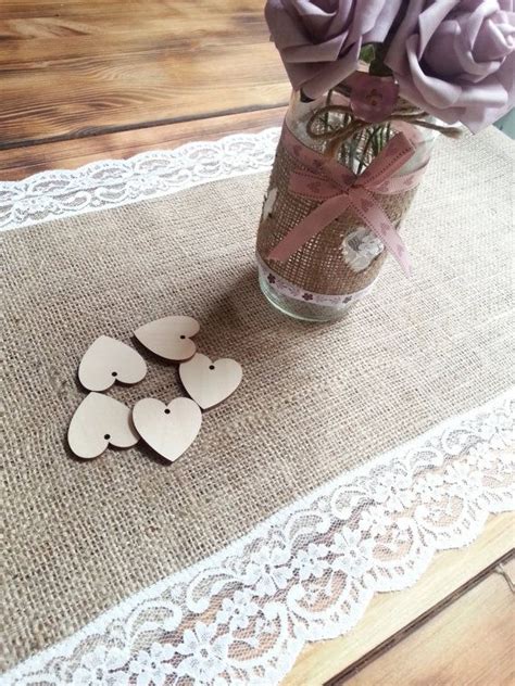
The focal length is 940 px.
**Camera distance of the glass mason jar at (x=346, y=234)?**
~534 millimetres

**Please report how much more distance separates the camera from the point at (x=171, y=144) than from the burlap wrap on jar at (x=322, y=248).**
~153 millimetres

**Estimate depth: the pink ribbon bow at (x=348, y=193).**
~513 millimetres

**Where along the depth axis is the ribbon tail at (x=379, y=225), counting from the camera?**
~522 millimetres

